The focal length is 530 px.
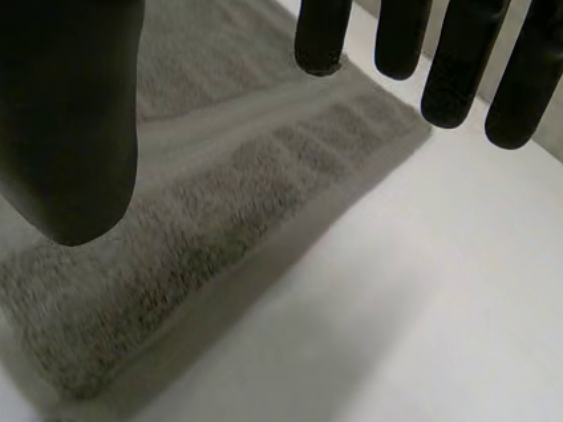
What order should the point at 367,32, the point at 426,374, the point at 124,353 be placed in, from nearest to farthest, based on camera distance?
1. the point at 124,353
2. the point at 426,374
3. the point at 367,32

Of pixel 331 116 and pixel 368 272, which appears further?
pixel 331 116

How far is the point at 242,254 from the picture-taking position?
239mm

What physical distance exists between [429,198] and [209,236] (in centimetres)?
19.1

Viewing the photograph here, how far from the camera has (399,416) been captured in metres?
0.21

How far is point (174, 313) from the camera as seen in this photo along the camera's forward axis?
0.658 feet

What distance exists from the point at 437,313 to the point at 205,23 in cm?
27.3

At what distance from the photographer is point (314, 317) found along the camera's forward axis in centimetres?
23.3

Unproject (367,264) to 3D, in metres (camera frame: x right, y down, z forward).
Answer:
(0.046, 0.029, 0.278)

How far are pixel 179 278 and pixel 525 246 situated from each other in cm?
28.5

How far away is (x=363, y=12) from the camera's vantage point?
71.3 centimetres

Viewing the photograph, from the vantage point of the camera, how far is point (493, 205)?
41.6cm

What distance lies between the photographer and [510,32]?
637 millimetres

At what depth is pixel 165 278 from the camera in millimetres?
211

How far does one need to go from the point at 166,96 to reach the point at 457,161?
0.27 m

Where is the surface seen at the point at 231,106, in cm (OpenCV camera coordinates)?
(-3.1, -6.5, 32.9)

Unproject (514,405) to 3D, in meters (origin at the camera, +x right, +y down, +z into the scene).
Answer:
(0.115, 0.096, 0.252)

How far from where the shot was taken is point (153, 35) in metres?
0.35

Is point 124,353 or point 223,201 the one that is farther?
point 223,201

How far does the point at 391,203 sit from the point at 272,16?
0.24 meters

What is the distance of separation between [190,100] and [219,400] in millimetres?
187

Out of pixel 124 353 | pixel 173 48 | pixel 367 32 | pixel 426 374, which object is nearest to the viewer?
pixel 124 353

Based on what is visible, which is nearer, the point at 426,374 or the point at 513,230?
the point at 426,374
